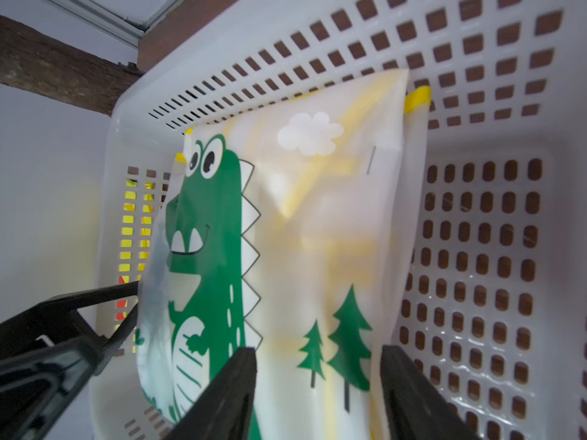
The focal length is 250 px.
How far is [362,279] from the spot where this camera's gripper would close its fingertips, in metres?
0.04

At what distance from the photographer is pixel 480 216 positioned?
13.2 cm

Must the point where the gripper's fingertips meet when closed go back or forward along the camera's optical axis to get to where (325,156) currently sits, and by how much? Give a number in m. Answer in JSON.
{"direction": "forward", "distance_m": 0.019}

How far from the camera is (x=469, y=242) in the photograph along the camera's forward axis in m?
0.14

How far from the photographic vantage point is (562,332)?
0.11 meters

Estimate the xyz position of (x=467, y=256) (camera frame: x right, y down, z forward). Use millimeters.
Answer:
(99, 19, 136)

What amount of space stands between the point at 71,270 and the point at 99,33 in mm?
435

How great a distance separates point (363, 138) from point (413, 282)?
0.308 feet

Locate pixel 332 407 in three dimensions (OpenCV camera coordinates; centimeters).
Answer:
(1.5, 6.7, 9.3)

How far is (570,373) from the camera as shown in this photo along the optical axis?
0.339 feet

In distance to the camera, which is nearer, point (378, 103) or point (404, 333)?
point (378, 103)

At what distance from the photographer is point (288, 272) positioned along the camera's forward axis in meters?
0.11

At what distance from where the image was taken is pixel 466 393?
0.426 feet

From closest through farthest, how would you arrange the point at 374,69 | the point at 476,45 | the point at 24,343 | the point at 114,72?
1. the point at 476,45
2. the point at 374,69
3. the point at 24,343
4. the point at 114,72

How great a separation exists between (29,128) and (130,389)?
48.6 centimetres

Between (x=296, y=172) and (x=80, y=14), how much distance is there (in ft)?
2.04

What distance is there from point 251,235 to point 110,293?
15.5cm

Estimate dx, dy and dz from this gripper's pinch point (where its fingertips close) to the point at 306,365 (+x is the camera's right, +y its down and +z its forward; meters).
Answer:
(-0.003, 0.005, 0.008)

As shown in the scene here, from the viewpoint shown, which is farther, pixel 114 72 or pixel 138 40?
pixel 138 40

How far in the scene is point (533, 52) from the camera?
0.278ft

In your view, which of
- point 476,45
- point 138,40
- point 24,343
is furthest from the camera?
point 138,40

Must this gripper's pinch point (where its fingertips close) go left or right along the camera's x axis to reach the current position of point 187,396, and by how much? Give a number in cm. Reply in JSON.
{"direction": "left", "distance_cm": 6.9}

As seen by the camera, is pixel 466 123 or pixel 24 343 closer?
pixel 466 123

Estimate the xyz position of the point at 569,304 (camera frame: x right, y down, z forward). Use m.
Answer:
(0.125, 0.036, 0.106)

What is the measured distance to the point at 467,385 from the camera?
13.0cm

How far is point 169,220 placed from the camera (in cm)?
17.9

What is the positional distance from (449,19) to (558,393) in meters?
0.15
